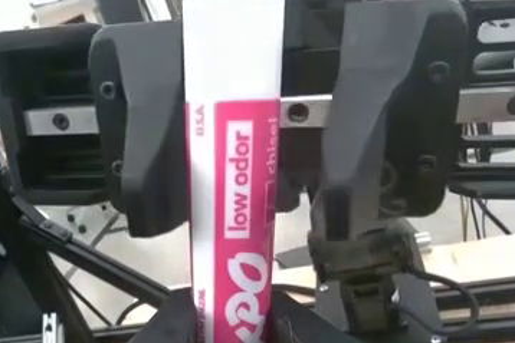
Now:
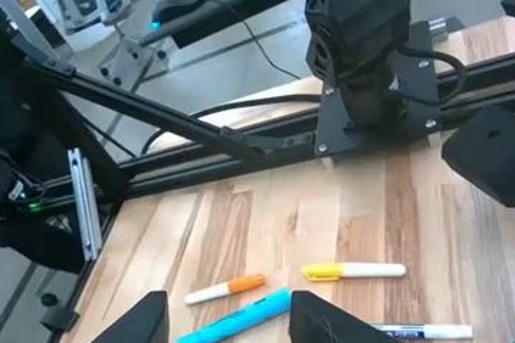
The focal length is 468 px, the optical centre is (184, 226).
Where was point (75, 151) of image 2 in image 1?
[52, 316]
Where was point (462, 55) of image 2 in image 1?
[451, 272]
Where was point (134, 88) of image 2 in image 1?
[98, 238]
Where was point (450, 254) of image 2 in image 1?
out of view
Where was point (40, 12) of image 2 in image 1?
hidden
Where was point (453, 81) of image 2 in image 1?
[453, 296]
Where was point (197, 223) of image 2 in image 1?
out of view
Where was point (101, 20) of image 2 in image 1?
hidden
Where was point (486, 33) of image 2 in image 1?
[469, 252]
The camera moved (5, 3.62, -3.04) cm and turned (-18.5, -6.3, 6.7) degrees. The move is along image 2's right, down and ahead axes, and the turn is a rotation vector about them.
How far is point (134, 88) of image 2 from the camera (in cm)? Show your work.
In image 1: (98, 238)
Lens distortion: small
Without the rotation = (98, 238) rotated by (18.5, 6.3, -6.7) degrees = (141, 91)
Disparity in x = 141 - 134 = 7 px, too small to triangulate
Depth ~ 320.8 cm
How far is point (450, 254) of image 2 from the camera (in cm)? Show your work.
In image 1: out of view, so can't triangulate
Depth ~ 37.6 cm
